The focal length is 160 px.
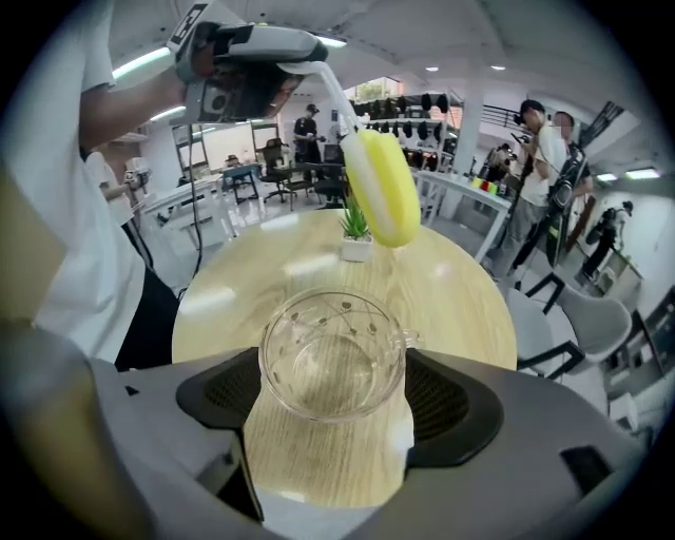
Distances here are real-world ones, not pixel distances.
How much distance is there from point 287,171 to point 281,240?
7.552 ft

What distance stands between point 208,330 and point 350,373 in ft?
0.618

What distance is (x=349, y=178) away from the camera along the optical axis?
0.110 metres

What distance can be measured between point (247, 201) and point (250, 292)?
3.518 m

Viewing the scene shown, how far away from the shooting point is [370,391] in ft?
0.437

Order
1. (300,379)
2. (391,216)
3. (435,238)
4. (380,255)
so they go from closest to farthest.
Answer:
(391,216) < (300,379) < (380,255) < (435,238)

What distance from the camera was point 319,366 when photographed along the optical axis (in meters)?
0.139

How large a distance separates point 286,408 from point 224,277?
226mm

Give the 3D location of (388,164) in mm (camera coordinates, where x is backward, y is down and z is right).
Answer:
(-83, -65, 32)

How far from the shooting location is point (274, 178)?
2449 mm

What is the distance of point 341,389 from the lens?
13.9 cm

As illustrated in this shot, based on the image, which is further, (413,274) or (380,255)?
(380,255)

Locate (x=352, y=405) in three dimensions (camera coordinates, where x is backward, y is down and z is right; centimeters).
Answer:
(-13.0, 13.2, 1.7)

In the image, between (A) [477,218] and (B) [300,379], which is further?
(A) [477,218]

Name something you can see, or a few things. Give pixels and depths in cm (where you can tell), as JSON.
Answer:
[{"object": "clear glass cup", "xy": [332, 358]}, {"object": "brush", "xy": [385, 190], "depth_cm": 9.1}]

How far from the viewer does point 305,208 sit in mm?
2465

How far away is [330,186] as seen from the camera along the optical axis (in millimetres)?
1833

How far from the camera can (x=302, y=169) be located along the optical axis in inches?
80.76
